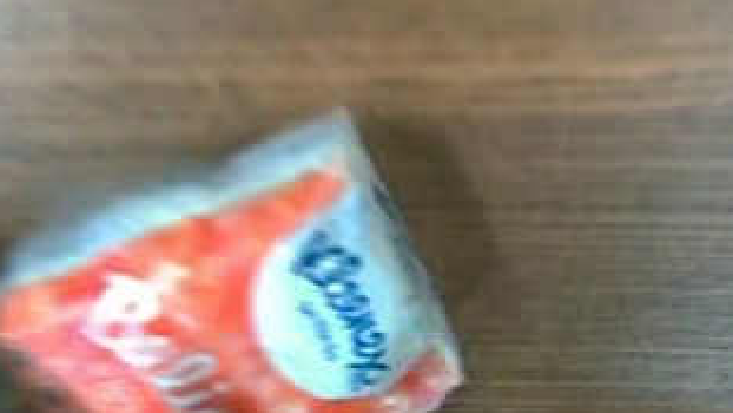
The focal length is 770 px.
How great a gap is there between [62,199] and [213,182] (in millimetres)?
38

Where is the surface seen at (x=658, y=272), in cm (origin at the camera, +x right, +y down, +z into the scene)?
(6.0, 1.4, 15.6)

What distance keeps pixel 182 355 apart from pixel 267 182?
0.032 metres

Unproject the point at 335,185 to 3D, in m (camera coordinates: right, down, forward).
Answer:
(-0.005, -0.003, 0.123)

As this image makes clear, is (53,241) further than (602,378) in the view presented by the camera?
No

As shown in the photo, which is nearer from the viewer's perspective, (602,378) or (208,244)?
(208,244)

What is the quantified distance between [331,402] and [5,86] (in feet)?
0.275

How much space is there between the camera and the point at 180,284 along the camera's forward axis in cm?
12.3

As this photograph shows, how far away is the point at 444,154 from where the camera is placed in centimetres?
14.7

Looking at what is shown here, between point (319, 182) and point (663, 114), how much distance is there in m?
0.069

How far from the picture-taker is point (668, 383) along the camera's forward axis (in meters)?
0.165

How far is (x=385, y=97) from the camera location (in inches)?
5.65

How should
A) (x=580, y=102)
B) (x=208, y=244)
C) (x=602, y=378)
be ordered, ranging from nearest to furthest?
1. (x=208, y=244)
2. (x=580, y=102)
3. (x=602, y=378)

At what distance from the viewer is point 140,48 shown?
141 millimetres

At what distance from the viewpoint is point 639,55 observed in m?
0.141

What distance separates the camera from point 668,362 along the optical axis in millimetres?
163

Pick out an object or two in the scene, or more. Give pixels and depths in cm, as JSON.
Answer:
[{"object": "counter", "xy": [679, 86], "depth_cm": 14.3}]

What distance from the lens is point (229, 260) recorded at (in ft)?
0.401
